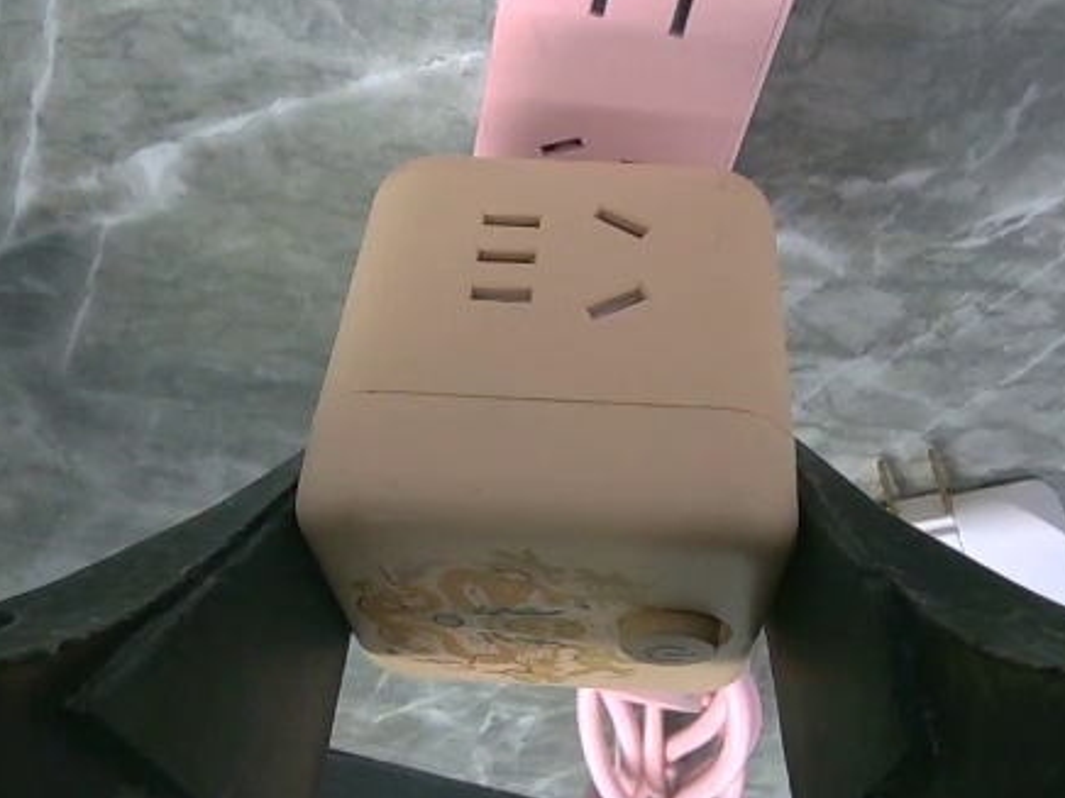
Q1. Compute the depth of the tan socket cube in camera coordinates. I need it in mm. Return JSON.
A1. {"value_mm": 103}

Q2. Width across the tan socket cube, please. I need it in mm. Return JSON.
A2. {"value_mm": 54}

